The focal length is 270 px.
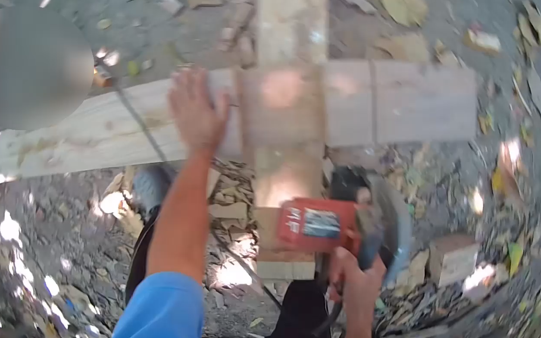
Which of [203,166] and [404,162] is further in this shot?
[404,162]

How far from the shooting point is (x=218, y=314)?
1.114 metres

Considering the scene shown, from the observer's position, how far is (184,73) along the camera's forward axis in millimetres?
476

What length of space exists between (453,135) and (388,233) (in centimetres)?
28.9

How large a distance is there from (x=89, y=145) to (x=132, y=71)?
0.525 m

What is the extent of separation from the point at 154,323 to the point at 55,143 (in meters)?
0.606

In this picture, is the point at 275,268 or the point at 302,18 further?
the point at 275,268

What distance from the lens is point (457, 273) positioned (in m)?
0.830

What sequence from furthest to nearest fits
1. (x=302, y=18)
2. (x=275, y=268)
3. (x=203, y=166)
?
(x=275, y=268), (x=302, y=18), (x=203, y=166)

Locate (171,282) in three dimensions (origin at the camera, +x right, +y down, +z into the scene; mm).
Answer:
(-103, 116, 241)

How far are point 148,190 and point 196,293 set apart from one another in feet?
2.430

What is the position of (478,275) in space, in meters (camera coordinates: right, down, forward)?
(1.064, 0.551, 0.957)

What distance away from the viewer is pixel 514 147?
0.819 m

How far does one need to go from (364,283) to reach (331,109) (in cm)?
32.6

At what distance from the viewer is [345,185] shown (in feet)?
1.755

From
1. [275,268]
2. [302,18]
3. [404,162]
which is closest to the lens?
[302,18]

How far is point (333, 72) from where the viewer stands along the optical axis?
48.4 cm

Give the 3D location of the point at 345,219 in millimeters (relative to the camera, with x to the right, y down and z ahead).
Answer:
(126, 85, 426)

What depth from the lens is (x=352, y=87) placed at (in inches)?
19.01

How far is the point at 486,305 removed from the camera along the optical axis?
97.9 centimetres

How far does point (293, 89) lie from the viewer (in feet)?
1.806

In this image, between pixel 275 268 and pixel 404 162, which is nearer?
pixel 275 268

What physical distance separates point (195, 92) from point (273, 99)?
178 mm
